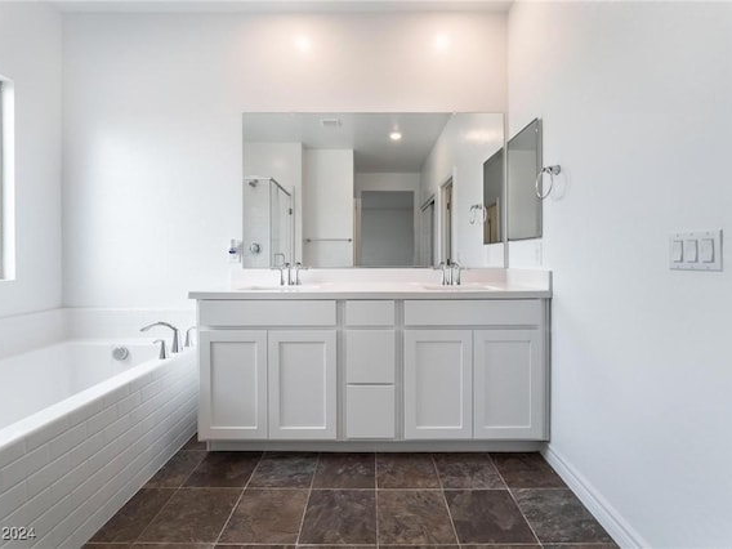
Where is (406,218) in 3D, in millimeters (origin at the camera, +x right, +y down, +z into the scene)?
(253, -348, 2602)

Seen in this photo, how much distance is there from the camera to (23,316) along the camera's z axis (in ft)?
7.79

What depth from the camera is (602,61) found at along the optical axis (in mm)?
1531

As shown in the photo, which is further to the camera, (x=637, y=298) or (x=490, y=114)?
(x=490, y=114)

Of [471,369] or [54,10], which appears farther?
[54,10]

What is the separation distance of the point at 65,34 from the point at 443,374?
9.89 ft

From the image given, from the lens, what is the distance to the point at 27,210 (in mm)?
2427

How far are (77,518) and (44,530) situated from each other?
0.15 metres

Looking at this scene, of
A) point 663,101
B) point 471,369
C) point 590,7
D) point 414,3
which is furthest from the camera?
point 414,3

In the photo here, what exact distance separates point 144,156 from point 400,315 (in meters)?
1.88

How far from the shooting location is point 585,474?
1677 millimetres

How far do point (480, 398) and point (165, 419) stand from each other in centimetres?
152

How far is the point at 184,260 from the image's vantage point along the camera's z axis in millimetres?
2638

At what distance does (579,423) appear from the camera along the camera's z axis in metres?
1.73

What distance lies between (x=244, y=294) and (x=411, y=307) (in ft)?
2.64

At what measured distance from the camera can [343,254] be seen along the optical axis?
2.61 meters

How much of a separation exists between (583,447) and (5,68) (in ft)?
11.0

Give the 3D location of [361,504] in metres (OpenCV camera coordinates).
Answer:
(-0.02, 0.92, 1.69)

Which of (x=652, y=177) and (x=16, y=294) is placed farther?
(x=16, y=294)

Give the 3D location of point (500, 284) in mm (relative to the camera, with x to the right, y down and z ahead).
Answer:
(823, 59, 2549)

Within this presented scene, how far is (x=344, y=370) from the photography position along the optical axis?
2.03 meters

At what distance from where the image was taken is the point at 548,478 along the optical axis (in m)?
1.87

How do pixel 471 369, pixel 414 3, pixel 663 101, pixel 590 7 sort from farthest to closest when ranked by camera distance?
pixel 414 3 > pixel 471 369 > pixel 590 7 > pixel 663 101
